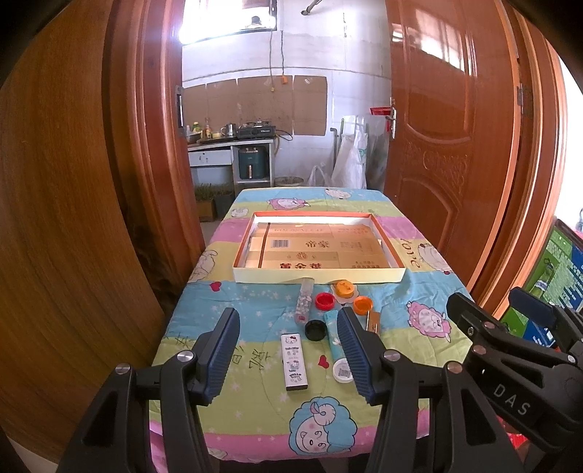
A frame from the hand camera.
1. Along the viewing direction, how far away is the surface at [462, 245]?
Maybe 0.618 metres.
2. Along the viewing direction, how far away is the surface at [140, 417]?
Maybe 0.050 metres.
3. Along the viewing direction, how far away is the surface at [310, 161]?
Maybe 2.150 metres.
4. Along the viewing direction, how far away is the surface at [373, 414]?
Maybe 0.188 metres.
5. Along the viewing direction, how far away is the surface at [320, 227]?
Maybe 0.534 metres.
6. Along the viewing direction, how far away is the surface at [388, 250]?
Maybe 0.430 metres.
